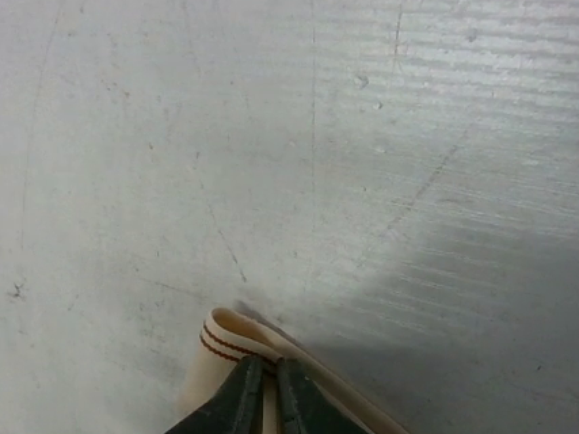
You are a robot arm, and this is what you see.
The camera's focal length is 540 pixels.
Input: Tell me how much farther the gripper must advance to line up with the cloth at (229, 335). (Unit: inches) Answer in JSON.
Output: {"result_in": 0.3}
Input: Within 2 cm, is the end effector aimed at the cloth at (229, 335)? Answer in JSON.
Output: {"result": true}
